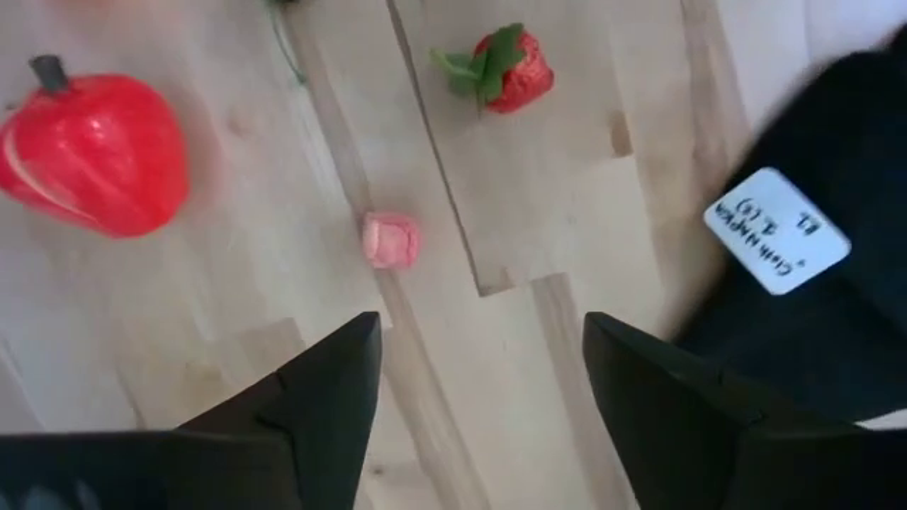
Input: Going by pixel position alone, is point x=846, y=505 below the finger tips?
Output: Yes.
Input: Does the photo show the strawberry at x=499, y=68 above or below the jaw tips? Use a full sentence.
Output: In the photo, the strawberry at x=499, y=68 is above the jaw tips.
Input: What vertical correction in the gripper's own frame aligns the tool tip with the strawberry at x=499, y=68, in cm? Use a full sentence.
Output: For the arm to point straight at the strawberry at x=499, y=68, its up/down shift in the end effector's frame is 6.0 centimeters up.
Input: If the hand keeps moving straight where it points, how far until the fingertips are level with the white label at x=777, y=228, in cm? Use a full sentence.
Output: Projected onto the approach axis, the distance from the fingertips to the white label at x=777, y=228 comes to 9.7 centimeters.
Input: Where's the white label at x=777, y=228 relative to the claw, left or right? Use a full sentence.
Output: In the photo, the white label at x=777, y=228 is found to the right of the gripper.
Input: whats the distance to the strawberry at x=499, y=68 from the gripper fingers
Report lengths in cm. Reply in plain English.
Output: Straight-line range from the fingertips to the strawberry at x=499, y=68: 10.6 centimeters.
